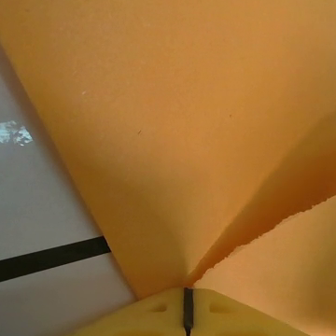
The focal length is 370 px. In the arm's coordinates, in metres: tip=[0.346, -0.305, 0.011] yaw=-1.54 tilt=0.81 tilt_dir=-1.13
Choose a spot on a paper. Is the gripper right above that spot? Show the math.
Paper: pixel (194, 87)
Spot straight below the gripper: (180, 302)
Offset right in the picture ~ 0.003 m
Offset up in the picture ~ 0.055 m
Picture right, in the arm's axes = (cos(yaw), sin(yaw)) = (cos(-1.54), sin(-1.54)) = (0.031, -1.000)
Picture up, in the arm's axes = (-sin(yaw), cos(yaw)) = (1.000, 0.031)
Move = offset right * picture right + offset up * picture up = 0.003 * (0.031, -1.000) + 0.055 * (1.000, 0.031) = (0.055, -0.001) m
Target = tip + move = (0.346, -0.305) + (0.055, -0.001) = (0.401, -0.306) m
Distance to move = sqrt(0.055**2 + (-0.001)**2) = 0.055 m
Lined up (within 0.02 m)? 0.055 >= 0.02, so no
